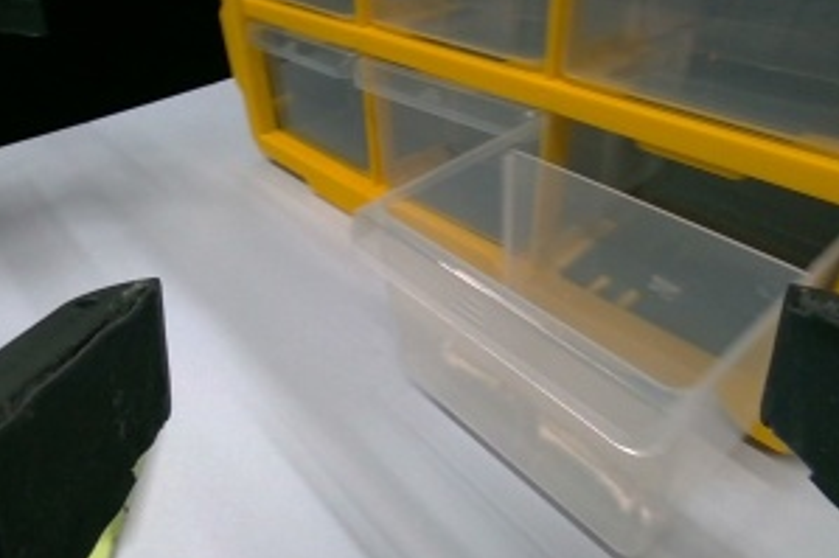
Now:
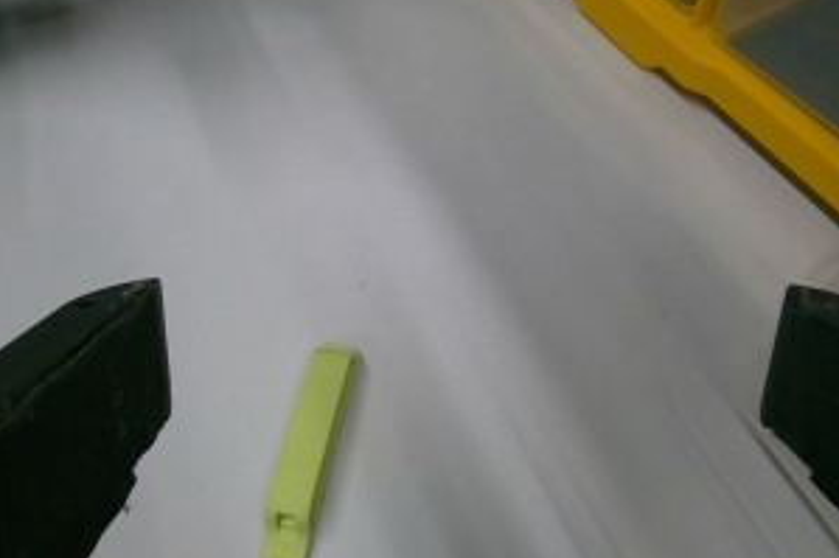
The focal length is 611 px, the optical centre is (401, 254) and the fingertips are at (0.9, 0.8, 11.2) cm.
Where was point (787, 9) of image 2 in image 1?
[432, 168]
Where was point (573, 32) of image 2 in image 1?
[311, 206]
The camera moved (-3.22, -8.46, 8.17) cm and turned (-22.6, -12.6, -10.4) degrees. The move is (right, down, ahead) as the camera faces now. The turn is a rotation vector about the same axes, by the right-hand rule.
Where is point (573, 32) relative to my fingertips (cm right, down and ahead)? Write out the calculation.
Same point in image 1: (311, 206)
Lens distortion: small
Corrected for the turn = (311, 206) rotated by (22.6, 12.6, 10.4) degrees = (480, -62)
Parallax in y = -62 - 32 = -94 px
Pixels from centre = -62 - 254 = -316 px
Depth = (focal length × move down - pixels from centre × move ahead) / parallax = (611 × (-8.46) - (-316) × 8.17) / (-94) = (-5169.06 - (-2581.72)) / (-94) = -2587.34 / (-94) = 27.5 cm
Right of the camera = (x - centre x) × depth / focal length = (573 - 401) × 27.5 / 611 = 7.7 cm
Down from the camera = (y - centre y) × depth / focal length = (32 - 254) × 27.5 / 611 = -10.0 cm
From the fingertips = (right, down, depth) - fingertips = (7.7, -10.0, 27.5) - (0.9, 0.8, 11.2) = (6.8, -10.8, 16.3) cm
Would the fingertips close on that exact spot? no
